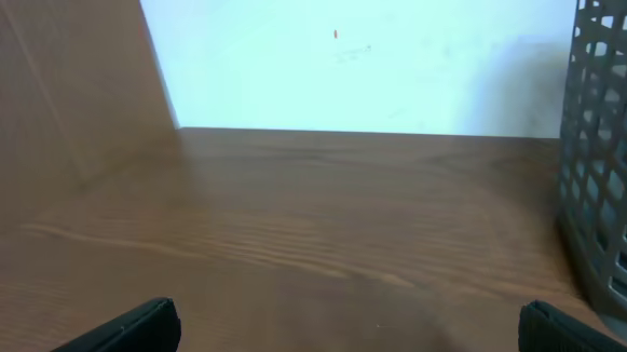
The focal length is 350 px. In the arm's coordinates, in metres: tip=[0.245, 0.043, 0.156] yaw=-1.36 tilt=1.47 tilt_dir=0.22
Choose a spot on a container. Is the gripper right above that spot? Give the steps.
Container: pixel (626, 162)
Spot straight below the gripper: below the image
Gap right in the image ~ 0.170 m
Gap up in the image ~ 0.129 m
Image right, in the arm's axes = (cos(yaw), sin(yaw)) = (cos(-1.36), sin(-1.36)) = (0.209, -0.978)
Image up, in the arm's axes = (-sin(yaw), cos(yaw)) = (0.978, 0.209)
Move = gap right * image right + gap up * image up = 0.170 * (0.209, -0.978) + 0.129 * (0.978, 0.209) = (0.162, -0.139) m
Target = tip + move = (0.245, 0.043) + (0.162, -0.139) = (0.407, -0.096) m
Length of the move = sqrt(0.162**2 + (-0.139)**2) = 0.213 m
Lined up (within 0.02 m)? 0.213 >= 0.02, so no
